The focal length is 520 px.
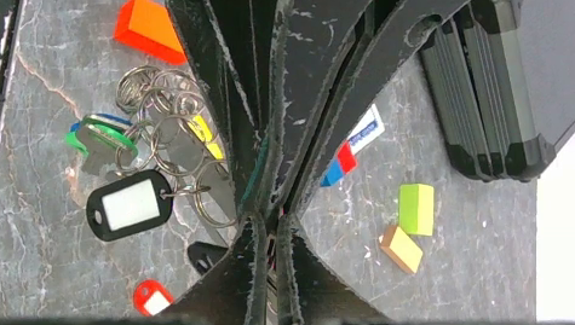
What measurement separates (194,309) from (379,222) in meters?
0.447

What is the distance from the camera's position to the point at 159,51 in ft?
1.167

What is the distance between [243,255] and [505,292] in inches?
25.59

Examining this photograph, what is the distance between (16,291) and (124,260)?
66 millimetres

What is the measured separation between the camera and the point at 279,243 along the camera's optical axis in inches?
4.64

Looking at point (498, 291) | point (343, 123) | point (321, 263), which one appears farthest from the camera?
point (498, 291)

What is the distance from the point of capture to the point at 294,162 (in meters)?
0.134

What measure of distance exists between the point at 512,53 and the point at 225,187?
313 millimetres

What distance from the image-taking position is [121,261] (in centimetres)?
33.8

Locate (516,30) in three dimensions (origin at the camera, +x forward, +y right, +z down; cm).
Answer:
(50.5, 22.0, -12.7)

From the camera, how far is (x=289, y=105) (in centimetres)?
11.7

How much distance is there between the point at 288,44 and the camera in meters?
0.103

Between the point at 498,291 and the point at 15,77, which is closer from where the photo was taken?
the point at 15,77

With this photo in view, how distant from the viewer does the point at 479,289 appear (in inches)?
24.82

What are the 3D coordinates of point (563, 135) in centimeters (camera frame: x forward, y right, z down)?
(59.0, 31.0, -3.0)

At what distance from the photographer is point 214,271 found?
100 mm

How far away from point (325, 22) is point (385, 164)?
439mm

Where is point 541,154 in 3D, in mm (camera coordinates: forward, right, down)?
(542, 262, -9)

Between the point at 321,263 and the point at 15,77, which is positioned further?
the point at 15,77

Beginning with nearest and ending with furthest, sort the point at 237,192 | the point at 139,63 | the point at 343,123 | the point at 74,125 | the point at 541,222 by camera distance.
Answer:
1. the point at 343,123
2. the point at 237,192
3. the point at 74,125
4. the point at 139,63
5. the point at 541,222

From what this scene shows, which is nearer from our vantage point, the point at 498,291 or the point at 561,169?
the point at 498,291

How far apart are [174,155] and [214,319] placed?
0.303 metres

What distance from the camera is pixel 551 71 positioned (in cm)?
56.6
